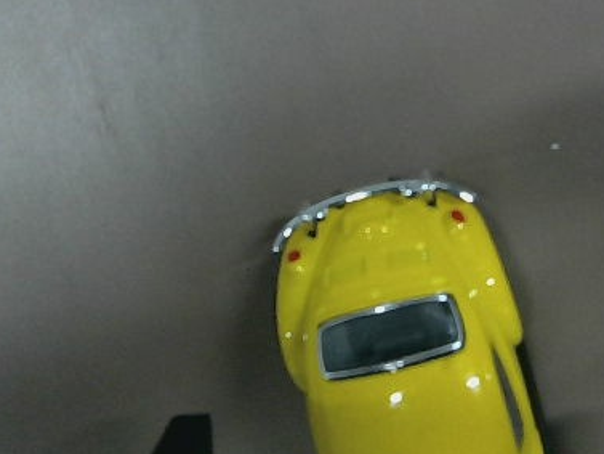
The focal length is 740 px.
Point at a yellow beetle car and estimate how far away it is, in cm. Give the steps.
Position in the image: (399, 329)
Edge pixels: (309, 411), (516, 356)
Span in pixels = sqrt((516 - 309)^2 + (411 - 356)^2) = 214 px
Real span ≈ 4.0 cm
Distance = focal length * real span / span in pixels = 740 * 4.0 / 214 = 13.8 cm
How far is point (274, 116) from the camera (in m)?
0.161
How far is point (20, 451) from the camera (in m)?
0.178
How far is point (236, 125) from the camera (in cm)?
16.2
